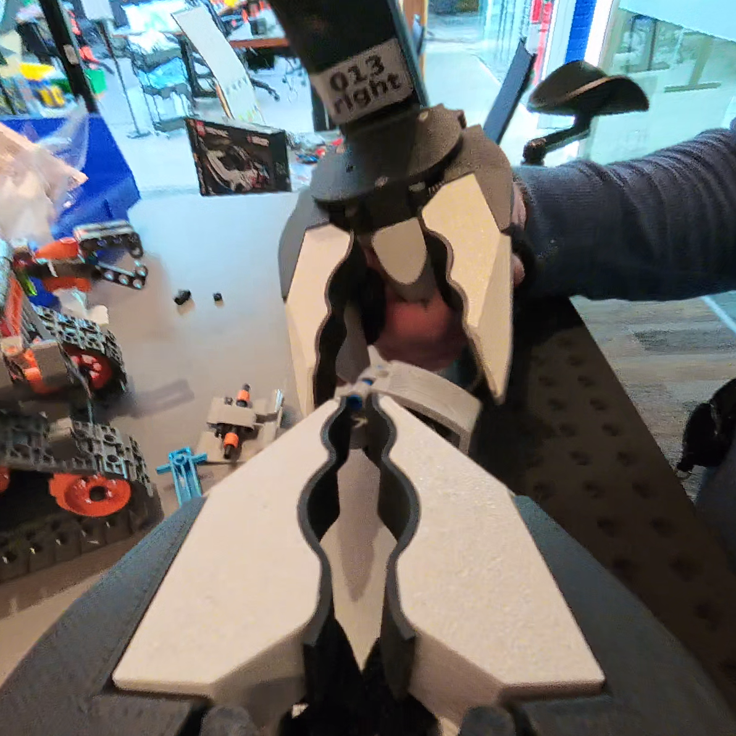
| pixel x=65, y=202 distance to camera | 44.4 cm. |
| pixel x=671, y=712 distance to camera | 5.4 cm. |
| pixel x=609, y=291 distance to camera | 35.4 cm. |
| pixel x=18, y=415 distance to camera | 22.6 cm. |
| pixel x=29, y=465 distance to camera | 20.3 cm. |
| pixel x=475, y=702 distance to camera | 5.7 cm. |
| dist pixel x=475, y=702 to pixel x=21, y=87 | 359.9 cm. |
